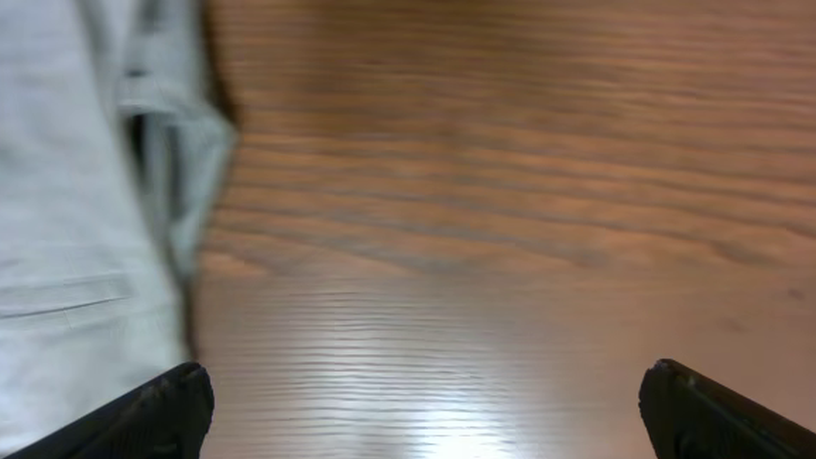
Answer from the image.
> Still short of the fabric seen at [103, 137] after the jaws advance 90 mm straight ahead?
yes
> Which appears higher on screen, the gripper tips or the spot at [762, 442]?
the gripper tips
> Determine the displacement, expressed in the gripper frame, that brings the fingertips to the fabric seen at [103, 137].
left: 134 mm, up: 21 mm, forward: 113 mm
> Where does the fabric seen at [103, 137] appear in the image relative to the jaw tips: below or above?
above
